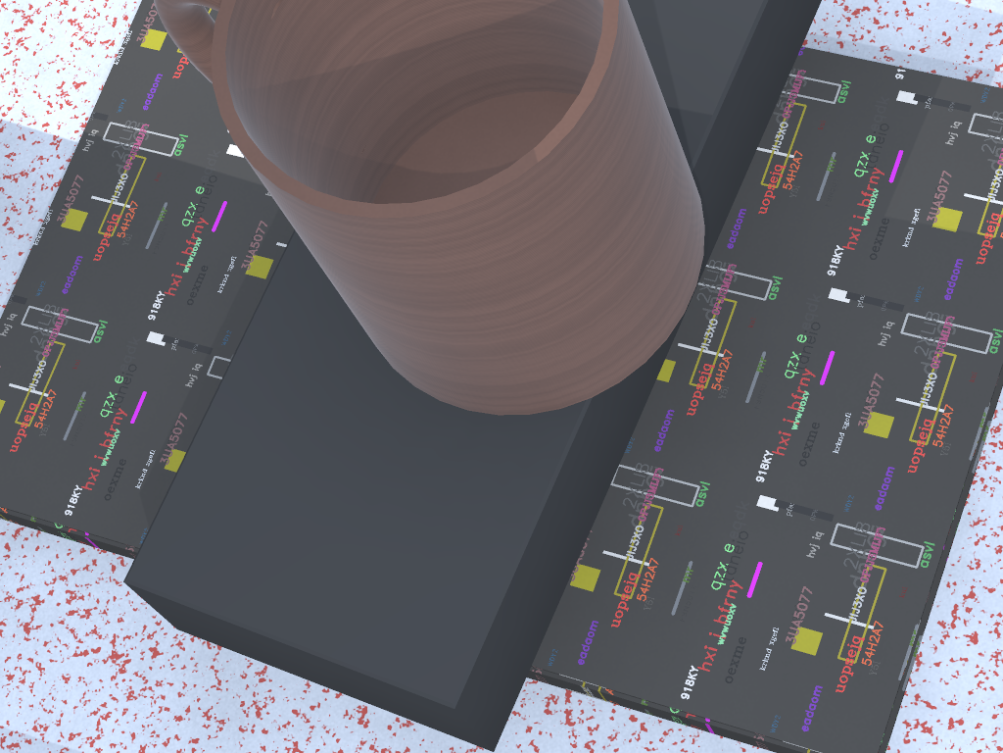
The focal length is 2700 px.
the mug near (445, 118) distance from viewpoint - 629 millimeters
estimated depth of the spot at pixel (238, 216) - 682 millimeters
the spot at pixel (511, 635) depth value - 598 millimeters
closest between the spot at pixel (253, 566) and the spot at pixel (212, 115) - the spot at pixel (253, 566)
depth at the spot at pixel (276, 83) - 563 millimeters
3D distance between the spot at pixel (965, 315) and the mug near (445, 118) - 129 millimeters
the spot at pixel (965, 315) depth estimate - 626 millimeters
